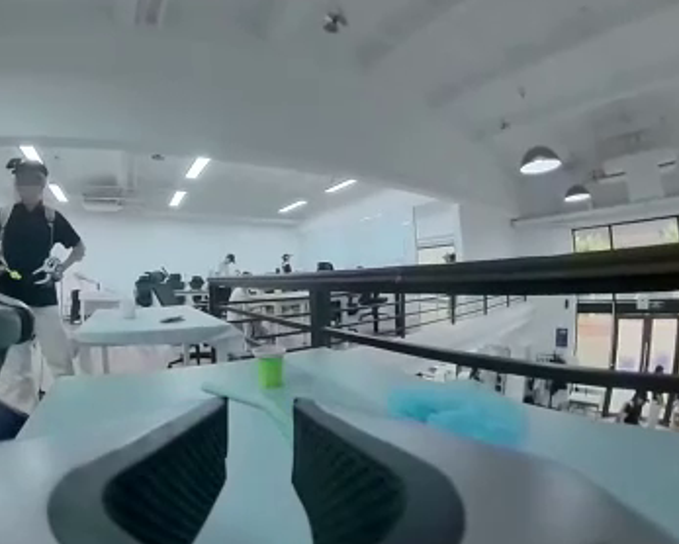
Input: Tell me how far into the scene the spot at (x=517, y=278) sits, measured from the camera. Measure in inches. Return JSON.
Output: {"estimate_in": 23.7}
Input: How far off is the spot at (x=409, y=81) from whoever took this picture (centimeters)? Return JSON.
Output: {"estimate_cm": 386.4}
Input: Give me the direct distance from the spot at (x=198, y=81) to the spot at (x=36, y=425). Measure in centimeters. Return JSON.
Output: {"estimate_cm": 294.3}
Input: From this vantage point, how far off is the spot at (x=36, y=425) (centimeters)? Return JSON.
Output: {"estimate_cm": 29.4}
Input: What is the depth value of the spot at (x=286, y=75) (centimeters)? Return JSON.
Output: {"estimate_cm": 286.2}
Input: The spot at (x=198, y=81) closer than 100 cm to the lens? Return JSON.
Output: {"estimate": false}
